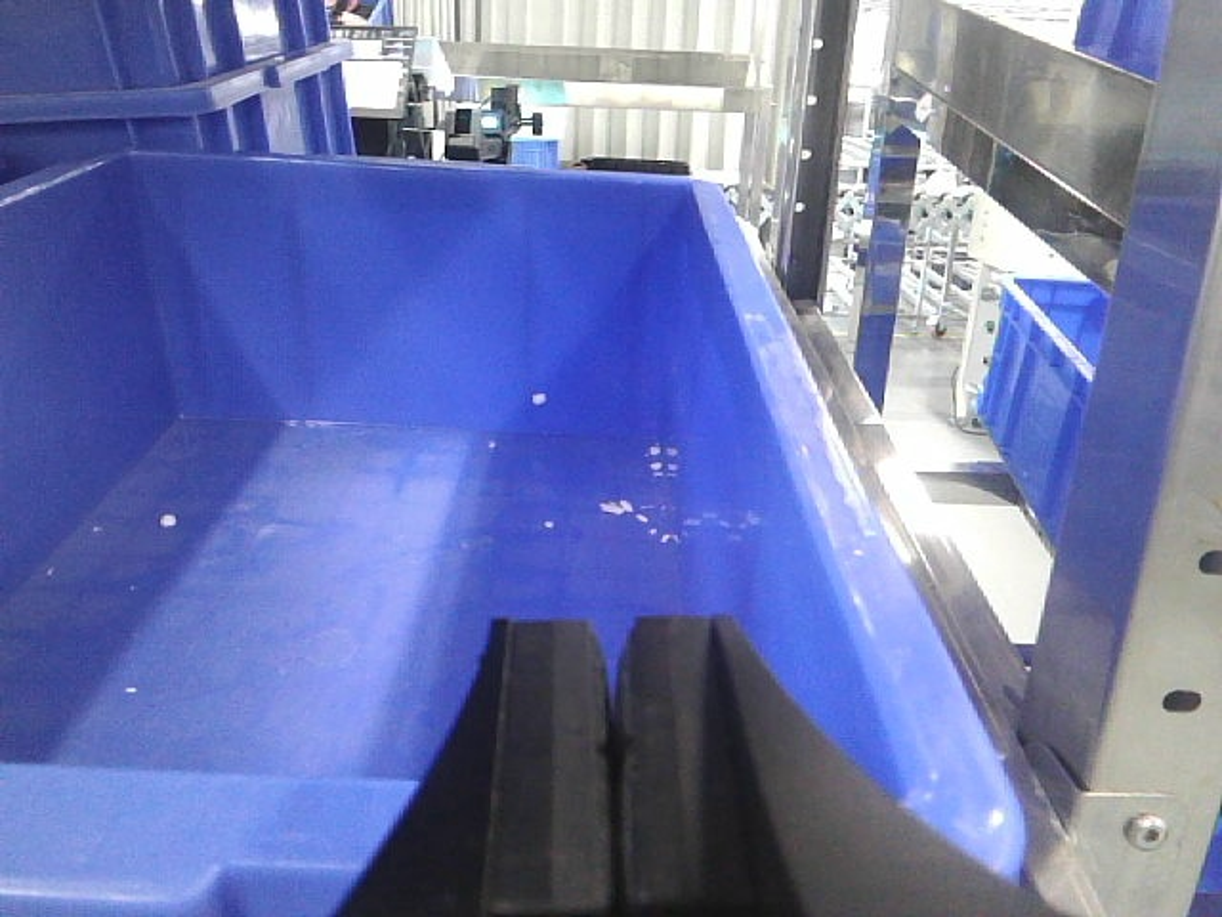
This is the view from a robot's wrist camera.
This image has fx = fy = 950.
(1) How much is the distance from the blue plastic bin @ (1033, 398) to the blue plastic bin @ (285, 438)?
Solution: 69.4 cm
